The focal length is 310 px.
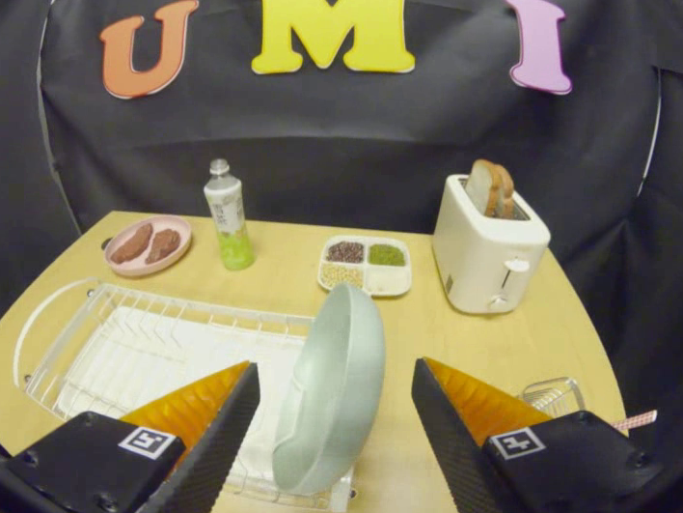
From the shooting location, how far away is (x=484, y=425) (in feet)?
0.27

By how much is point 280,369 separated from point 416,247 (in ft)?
1.23

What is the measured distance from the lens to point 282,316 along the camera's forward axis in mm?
379

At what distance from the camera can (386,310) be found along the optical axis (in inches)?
18.12

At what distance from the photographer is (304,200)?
72.2 centimetres

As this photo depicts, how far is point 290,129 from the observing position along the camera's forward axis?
61.4cm

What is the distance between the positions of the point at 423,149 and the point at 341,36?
0.34 metres

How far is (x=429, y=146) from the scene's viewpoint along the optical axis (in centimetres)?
61.9

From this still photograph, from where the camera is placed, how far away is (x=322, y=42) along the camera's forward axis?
0.48 meters

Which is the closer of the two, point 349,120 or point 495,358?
point 495,358

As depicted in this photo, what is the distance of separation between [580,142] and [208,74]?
0.90 m

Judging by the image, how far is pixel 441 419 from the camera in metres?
0.10

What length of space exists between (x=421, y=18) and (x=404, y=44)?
87 mm

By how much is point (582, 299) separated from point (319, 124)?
3.386 ft

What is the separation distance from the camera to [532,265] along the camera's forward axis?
0.38m

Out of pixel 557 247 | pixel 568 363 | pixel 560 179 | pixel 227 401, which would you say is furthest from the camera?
pixel 557 247

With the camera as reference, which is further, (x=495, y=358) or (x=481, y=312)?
(x=481, y=312)

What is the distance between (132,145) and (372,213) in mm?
656

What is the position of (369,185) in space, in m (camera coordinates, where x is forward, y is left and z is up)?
(0.688, -0.065, 0.183)

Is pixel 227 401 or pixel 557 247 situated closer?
pixel 227 401

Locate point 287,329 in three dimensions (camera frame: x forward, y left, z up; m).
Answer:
(0.416, 0.074, -0.117)

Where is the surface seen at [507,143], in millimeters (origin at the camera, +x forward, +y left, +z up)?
(594, -382, 293)

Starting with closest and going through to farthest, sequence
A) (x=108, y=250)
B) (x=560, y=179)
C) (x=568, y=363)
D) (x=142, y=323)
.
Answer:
(x=568, y=363) < (x=142, y=323) < (x=108, y=250) < (x=560, y=179)
